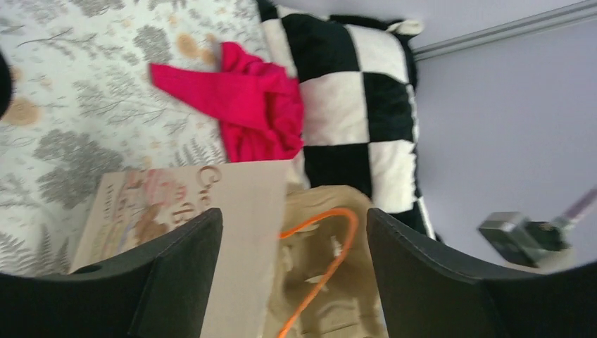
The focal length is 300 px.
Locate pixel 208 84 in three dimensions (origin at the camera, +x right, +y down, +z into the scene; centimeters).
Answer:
(-15.0, -14.4, 49.5)

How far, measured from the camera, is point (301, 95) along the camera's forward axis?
26.35 inches

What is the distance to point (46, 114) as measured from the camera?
330 millimetres

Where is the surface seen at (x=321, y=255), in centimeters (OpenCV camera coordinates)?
(1.7, 6.8, 24.6)

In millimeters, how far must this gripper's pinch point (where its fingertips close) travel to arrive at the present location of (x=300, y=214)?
87

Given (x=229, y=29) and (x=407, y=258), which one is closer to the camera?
(x=407, y=258)

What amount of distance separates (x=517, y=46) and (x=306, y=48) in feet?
1.711

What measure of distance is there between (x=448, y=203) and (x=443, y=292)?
0.783 meters

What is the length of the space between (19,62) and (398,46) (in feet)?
2.284

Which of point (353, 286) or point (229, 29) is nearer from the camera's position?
point (353, 286)

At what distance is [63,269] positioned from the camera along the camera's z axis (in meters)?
0.334

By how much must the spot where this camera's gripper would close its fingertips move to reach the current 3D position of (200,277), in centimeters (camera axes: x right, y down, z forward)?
(-3.6, 2.2, -3.4)

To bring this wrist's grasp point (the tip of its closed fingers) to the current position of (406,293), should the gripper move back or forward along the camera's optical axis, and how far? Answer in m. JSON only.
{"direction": "back", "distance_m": 0.054}

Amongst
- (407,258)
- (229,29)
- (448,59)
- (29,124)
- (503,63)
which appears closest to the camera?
(407,258)

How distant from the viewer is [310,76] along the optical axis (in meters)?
0.654

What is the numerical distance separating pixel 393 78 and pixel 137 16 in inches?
19.90

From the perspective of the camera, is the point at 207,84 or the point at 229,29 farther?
the point at 229,29

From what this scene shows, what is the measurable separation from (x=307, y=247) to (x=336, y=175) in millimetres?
410

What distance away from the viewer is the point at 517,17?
702 mm

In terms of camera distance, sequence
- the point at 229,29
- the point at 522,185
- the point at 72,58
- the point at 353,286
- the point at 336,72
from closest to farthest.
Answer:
the point at 353,286, the point at 72,58, the point at 229,29, the point at 336,72, the point at 522,185

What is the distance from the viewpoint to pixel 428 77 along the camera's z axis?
33.01 inches

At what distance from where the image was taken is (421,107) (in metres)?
0.840

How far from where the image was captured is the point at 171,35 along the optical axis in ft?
1.527

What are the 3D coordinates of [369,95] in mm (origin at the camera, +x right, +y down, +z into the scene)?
(145, -161, 632)

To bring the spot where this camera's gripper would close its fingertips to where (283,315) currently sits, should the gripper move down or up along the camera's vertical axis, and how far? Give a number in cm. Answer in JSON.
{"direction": "down", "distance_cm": 8.7}

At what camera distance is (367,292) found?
0.776 ft

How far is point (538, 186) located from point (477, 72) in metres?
0.315
